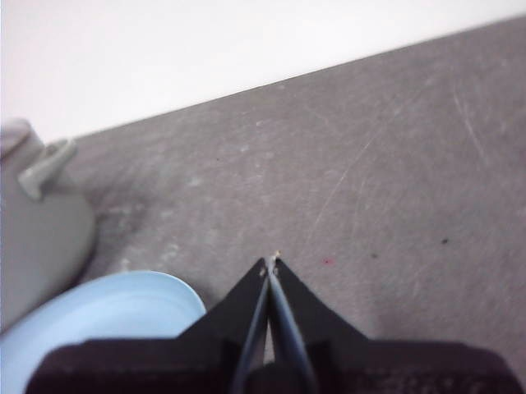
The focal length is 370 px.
Does the end effector have to travel left to line up with the plate at (90, 325)? Yes.
In the gripper's own frame, where vertically is the plate at (90, 325) compared with the gripper's line of pointing? No need to be exact. 14 cm down.
how far ahead of the gripper tips is the plate at (90, 325) along its axis
No need to be exact. 13 cm.
